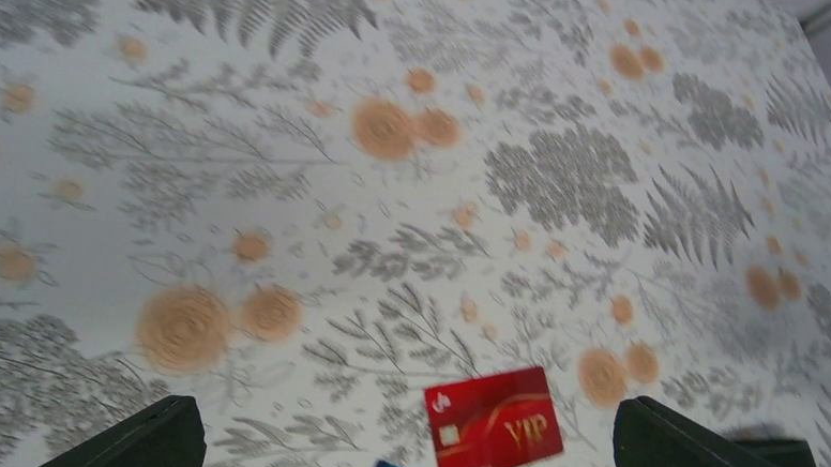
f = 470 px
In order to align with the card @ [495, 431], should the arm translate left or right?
Right.
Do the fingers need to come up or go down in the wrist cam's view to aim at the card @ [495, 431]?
Down.
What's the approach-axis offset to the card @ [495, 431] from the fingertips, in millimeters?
129 millimeters.
